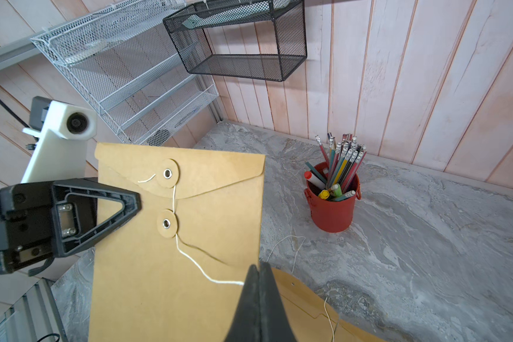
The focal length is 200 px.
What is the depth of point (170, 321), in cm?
17.3
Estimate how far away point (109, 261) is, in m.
0.192
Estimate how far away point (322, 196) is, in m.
0.363
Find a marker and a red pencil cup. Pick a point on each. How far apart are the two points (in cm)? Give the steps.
Marker: pixel (350, 193), depth ≈ 32.3 cm
Red pencil cup: pixel (332, 214), depth ≈ 38.8 cm
Gap in the image plane ≈ 4.8 cm
Depth gap = 38.8 - 32.3 = 6.5 cm
Straight-line distance = √(gap in the image plane² + depth gap²) = √(4.8² + 6.5²) = 8.1 cm
